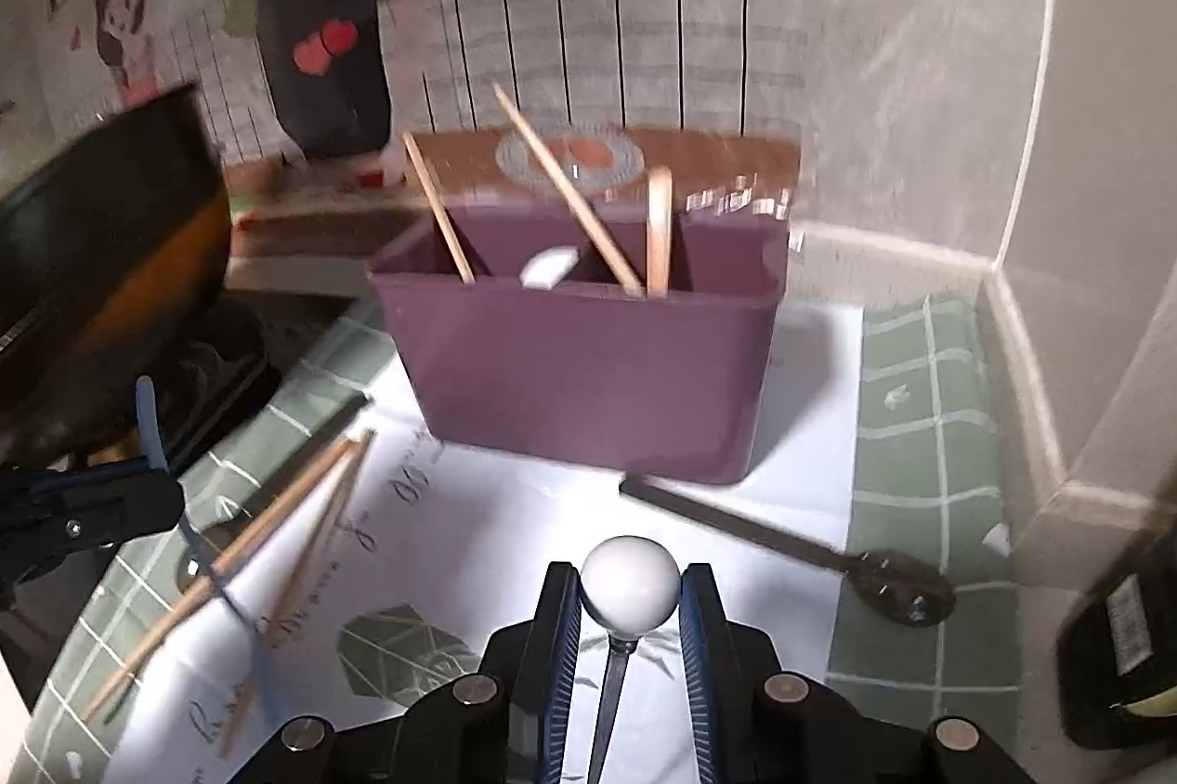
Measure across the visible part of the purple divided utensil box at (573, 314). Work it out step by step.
True span ≈ 11.6 cm
Edges: (560, 460), (581, 232)
Span in the image = √((581 − 560)² + (460 − 232)²) = 229 px
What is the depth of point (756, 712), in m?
0.076
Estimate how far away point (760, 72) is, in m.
0.296
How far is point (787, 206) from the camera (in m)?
0.351
